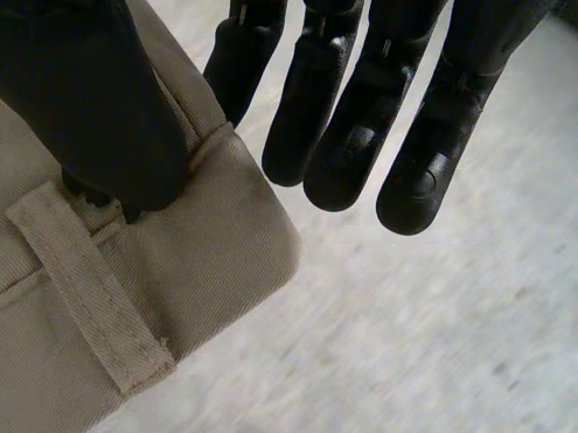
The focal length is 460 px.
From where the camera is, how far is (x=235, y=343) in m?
0.508

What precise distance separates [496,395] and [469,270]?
0.561 feet

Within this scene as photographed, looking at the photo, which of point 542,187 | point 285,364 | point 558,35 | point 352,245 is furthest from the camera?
point 558,35

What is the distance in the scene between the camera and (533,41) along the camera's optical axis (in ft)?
3.526

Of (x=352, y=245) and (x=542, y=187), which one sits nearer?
(x=352, y=245)

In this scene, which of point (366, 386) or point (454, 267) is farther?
point (454, 267)

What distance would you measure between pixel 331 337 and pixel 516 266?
0.330m

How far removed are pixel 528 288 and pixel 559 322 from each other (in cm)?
5.9

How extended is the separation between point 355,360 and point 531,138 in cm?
59.1

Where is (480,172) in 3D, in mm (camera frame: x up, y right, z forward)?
(74, 319, 783)

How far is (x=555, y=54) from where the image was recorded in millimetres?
1072

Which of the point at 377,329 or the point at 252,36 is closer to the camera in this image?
the point at 252,36

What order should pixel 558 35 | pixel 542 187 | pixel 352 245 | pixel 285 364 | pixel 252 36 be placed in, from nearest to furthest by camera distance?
pixel 252 36, pixel 285 364, pixel 352 245, pixel 542 187, pixel 558 35

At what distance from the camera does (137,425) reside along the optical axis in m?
0.436

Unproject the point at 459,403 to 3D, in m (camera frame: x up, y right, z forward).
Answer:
(-0.221, 0.201, 0.549)

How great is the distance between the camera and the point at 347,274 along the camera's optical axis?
59.8 cm

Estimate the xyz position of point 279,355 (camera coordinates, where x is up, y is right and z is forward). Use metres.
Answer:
(-0.156, -0.011, 0.515)

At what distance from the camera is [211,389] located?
1.557 ft

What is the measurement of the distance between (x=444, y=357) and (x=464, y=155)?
1.206 ft

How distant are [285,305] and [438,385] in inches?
8.10

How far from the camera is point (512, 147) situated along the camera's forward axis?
2.766 ft

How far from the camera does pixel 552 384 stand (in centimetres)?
60.0

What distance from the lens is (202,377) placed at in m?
0.478
